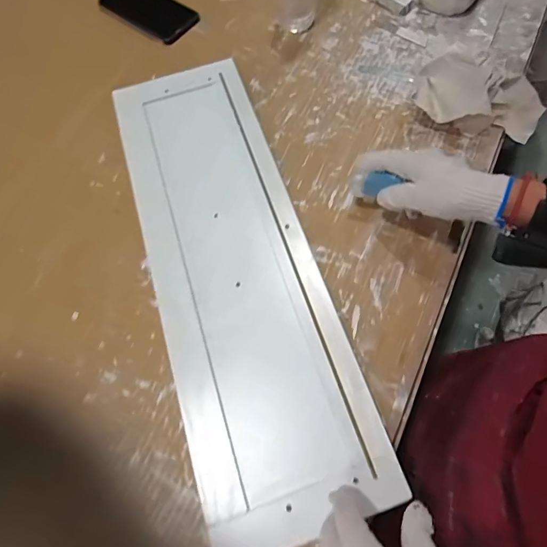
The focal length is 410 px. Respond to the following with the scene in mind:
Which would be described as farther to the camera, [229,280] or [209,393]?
[229,280]

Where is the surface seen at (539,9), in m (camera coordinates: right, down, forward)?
(0.419, -0.416, 0.593)

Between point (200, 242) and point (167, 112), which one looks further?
point (167, 112)

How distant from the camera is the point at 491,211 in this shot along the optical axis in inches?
14.46

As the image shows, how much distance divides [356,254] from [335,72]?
29.6 cm

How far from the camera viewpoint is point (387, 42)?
59.1 centimetres

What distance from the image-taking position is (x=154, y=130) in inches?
21.74

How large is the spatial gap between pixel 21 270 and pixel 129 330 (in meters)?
0.171

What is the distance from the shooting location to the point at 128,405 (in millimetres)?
432

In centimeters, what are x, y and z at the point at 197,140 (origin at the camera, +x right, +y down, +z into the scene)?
(-9.9, -17.7, 54.0)

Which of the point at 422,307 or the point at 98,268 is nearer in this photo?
the point at 422,307

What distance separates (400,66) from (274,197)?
28.8 centimetres

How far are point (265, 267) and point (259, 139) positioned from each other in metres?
0.185

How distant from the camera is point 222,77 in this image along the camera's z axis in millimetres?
576

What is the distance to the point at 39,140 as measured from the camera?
60.7 centimetres

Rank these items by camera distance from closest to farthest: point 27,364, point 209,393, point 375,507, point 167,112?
point 375,507
point 209,393
point 27,364
point 167,112

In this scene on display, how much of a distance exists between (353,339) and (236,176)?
24.7 centimetres

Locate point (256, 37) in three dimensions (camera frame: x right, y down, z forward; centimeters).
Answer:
(-2.7, -37.1, 62.6)

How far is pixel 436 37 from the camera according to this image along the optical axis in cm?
58.9

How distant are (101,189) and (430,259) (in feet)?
1.374

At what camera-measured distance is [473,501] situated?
0.324 metres

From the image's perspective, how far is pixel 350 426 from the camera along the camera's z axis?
0.395 m

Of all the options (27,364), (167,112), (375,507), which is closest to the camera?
(375,507)
